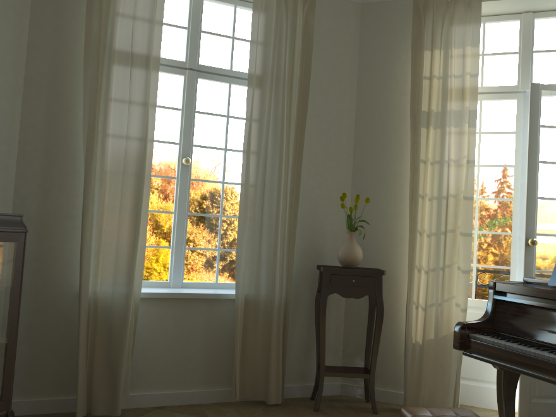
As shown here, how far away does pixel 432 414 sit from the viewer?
2644 millimetres

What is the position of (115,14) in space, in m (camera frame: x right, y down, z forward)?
(-1.17, -1.40, 4.05)

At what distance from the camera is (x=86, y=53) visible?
3.98 m

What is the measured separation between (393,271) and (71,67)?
3.03 m

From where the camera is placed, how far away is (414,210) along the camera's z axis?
4621mm

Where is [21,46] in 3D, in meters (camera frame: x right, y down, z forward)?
(-1.80, -1.14, 3.95)

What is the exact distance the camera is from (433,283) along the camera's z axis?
14.7ft

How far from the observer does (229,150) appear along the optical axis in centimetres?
487

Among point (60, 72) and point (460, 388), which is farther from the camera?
point (460, 388)

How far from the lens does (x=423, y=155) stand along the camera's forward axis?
15.0 ft

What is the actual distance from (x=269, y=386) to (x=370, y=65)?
287cm

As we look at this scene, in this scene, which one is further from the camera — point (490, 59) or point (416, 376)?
point (490, 59)

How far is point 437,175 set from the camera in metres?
4.51

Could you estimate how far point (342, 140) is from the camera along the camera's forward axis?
4947mm

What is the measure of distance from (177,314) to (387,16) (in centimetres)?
314

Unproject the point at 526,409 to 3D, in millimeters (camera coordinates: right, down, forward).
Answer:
(1924, 1552, 4323)

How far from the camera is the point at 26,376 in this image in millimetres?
3963

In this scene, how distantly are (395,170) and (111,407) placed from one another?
115 inches

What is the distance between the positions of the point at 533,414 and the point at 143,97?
3.83m

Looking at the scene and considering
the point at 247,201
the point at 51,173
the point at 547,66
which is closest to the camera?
the point at 51,173

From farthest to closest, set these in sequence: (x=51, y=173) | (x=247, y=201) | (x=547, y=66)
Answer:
(x=547, y=66), (x=247, y=201), (x=51, y=173)

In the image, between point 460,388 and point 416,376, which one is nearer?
point 416,376

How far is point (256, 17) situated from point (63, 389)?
3160 mm
